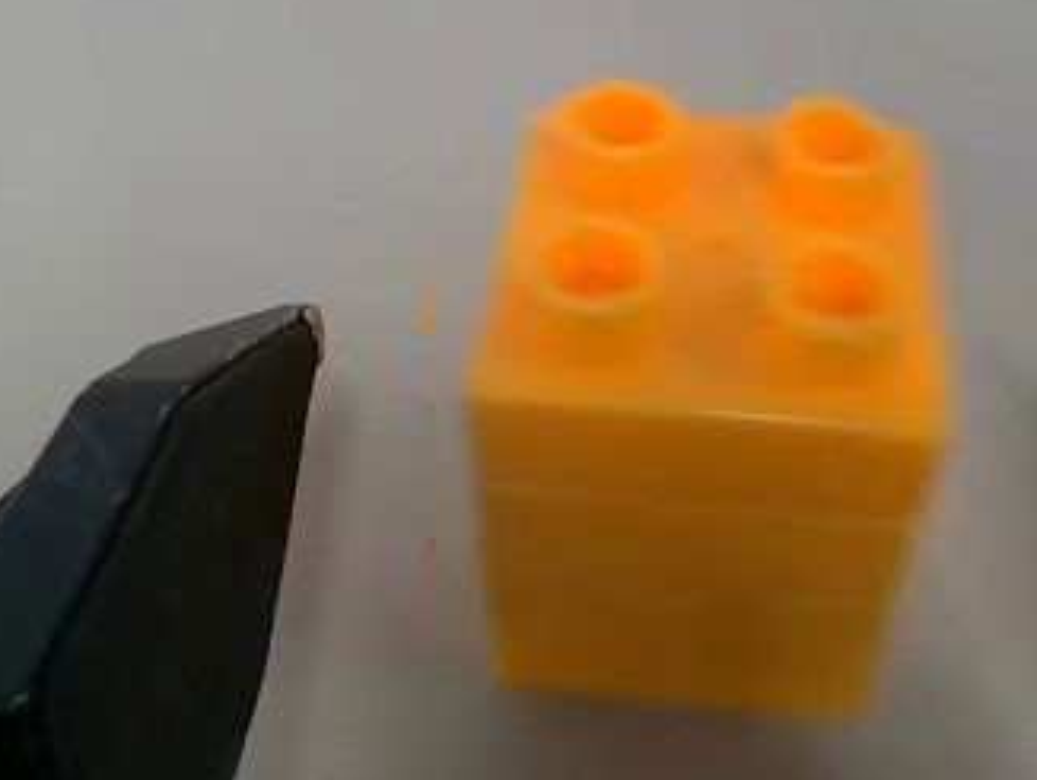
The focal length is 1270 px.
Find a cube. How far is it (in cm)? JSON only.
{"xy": [710, 396], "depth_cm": 8.2}
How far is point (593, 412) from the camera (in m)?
0.081
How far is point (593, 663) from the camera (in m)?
0.101
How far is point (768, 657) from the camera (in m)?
0.098
